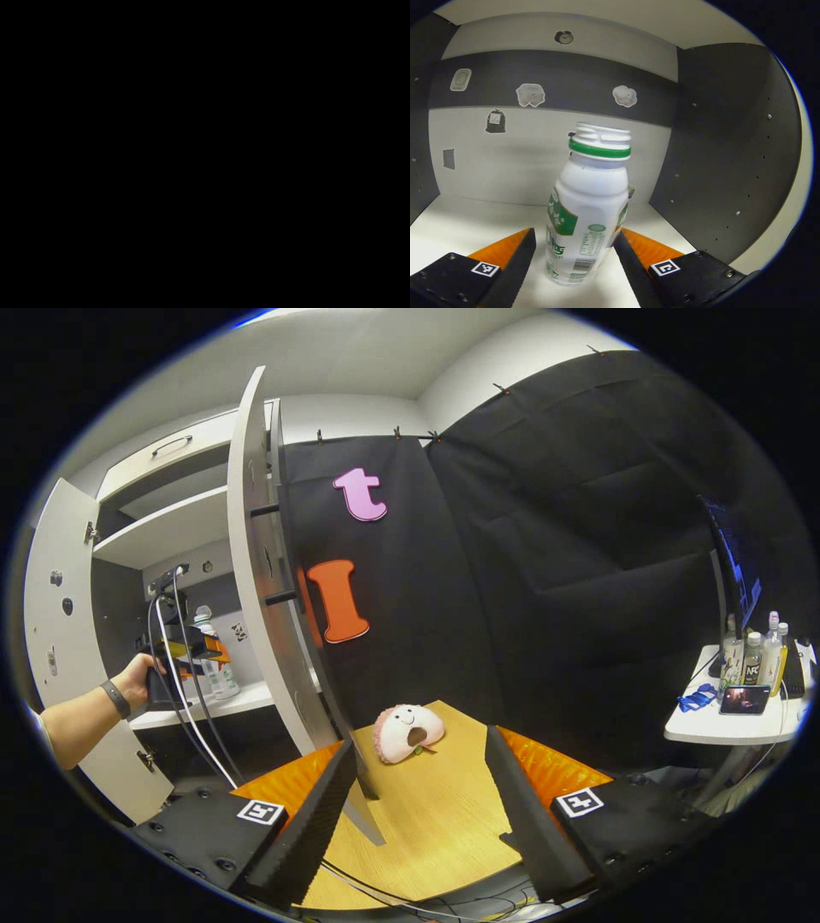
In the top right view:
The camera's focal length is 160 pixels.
I'd like the distance from the camera to the white shelf seen at (458, 226).

~125 mm

I'd like the distance from the camera to the white bottle seen at (586, 211).

~79 mm

I'd like the distance from the camera to pixel (633, 188).

~339 mm

